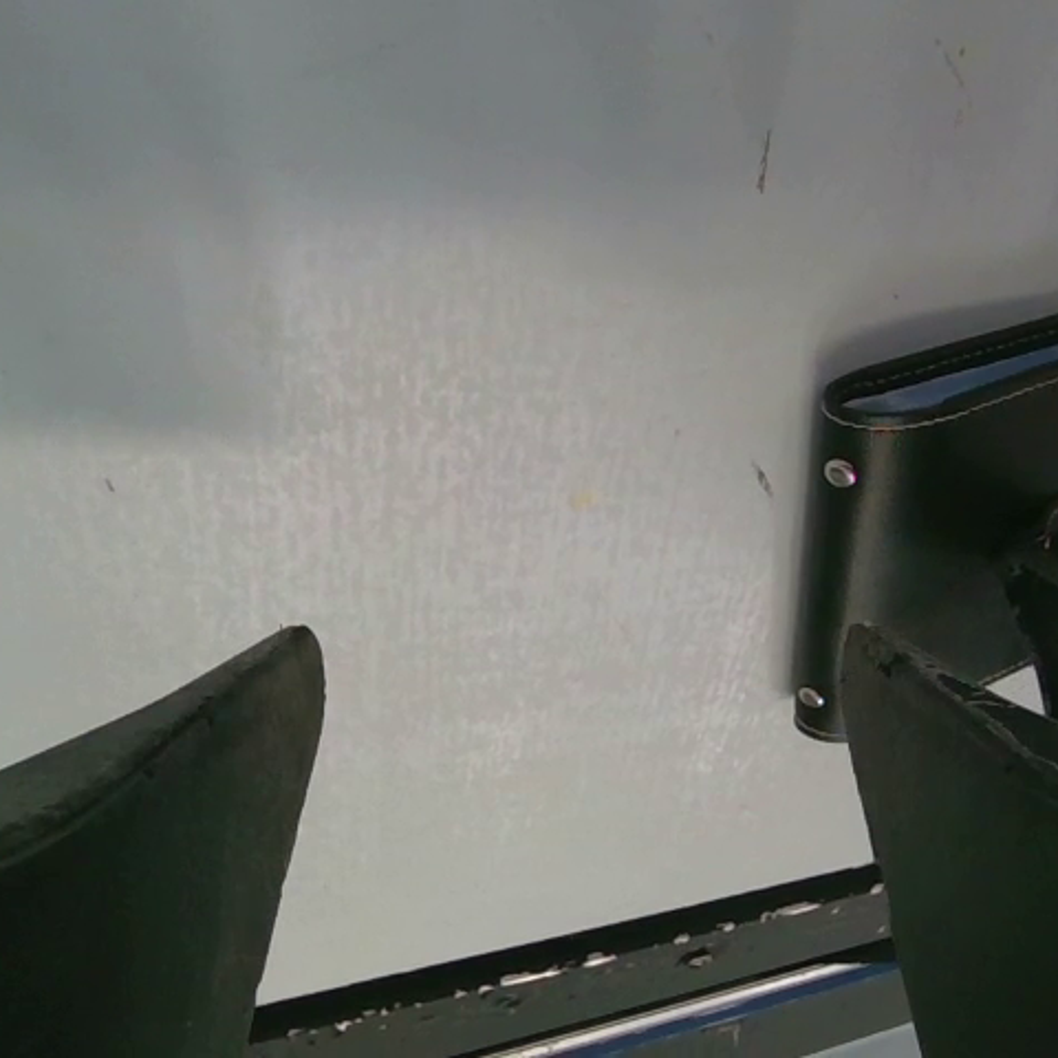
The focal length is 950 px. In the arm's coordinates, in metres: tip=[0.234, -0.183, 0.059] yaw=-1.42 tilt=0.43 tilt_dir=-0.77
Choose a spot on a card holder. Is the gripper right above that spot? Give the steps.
Card holder: at (970, 430)
Going straight down, the gripper lands at: (492, 480)
Error right in the image ≈ 0.098 m
Error up in the image ≈ 0.002 m
Image right, in the arm's axes = (cos(yaw), sin(yaw)) = (cos(-1.42), sin(-1.42)) = (0.150, -0.989)
Image up, in the arm's axes = (-sin(yaw), cos(yaw)) = (0.989, 0.150)
Move = error right * image right + error up * image up = 0.098 * (0.150, -0.989) + 0.002 * (0.989, 0.150) = (0.017, -0.097) m
Target = tip + move = (0.234, -0.183) + (0.017, -0.097) = (0.251, -0.280) m
Distance to move = sqrt(0.017^2 + (-0.097)^2) = 0.098 m
Lined up (within 0.02 m)? 0.098 >= 0.02, so no
